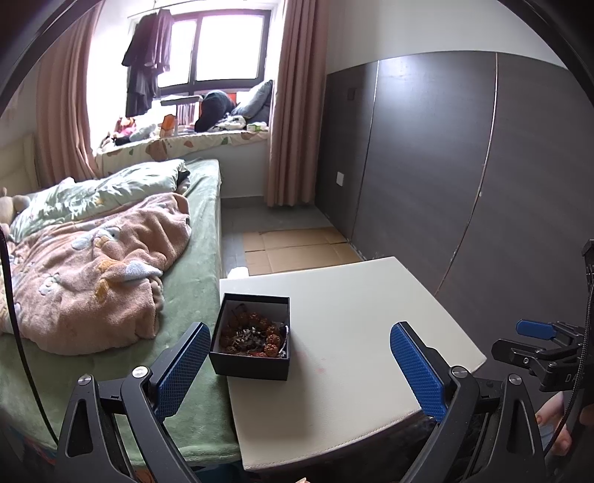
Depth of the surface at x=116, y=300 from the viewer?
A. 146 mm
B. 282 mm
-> B.
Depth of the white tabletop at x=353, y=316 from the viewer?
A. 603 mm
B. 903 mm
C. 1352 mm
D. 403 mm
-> D.
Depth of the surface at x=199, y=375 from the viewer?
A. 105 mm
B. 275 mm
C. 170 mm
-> B.
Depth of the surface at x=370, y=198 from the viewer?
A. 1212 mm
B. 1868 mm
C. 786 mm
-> A.
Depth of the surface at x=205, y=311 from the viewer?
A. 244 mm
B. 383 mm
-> B.
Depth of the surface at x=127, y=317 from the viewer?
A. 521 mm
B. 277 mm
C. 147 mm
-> B.
